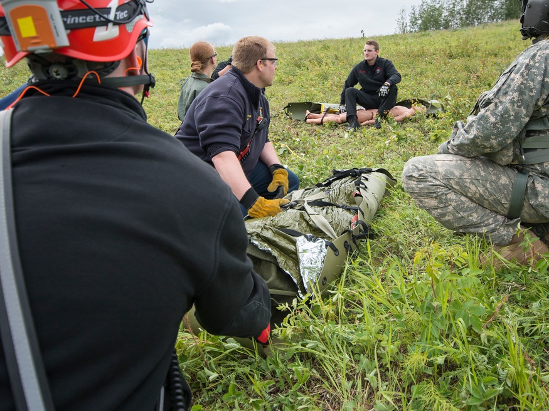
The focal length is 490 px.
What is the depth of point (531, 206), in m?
1.415
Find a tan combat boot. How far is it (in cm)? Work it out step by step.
Location: (517, 251)
Edges: (480, 260), (545, 245)
Size in the image = √((545 − 480)² + (260 − 245)²) = 67 px
Actual size ≈ 19.2 cm
Distance = focal length × actual size ÷ size in the image = 490 × 19.2 ÷ 67 = 140.4 cm
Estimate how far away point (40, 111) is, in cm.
68.2
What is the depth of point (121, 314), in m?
0.619
